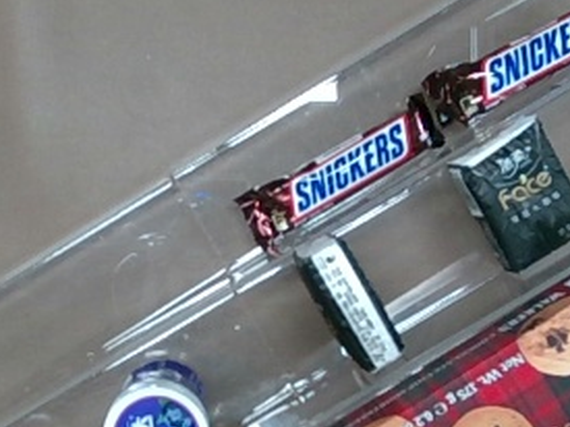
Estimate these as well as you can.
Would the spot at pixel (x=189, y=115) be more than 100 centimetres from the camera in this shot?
No
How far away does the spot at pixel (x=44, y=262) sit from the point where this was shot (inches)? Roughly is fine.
22 inches.
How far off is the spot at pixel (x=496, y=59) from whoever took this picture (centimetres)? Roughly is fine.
About 47 centimetres from the camera.
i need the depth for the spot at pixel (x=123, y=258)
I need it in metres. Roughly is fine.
Approximately 0.56 metres.
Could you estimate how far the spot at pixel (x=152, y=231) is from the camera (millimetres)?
The depth is 565 millimetres.
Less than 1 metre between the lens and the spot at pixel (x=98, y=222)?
Yes
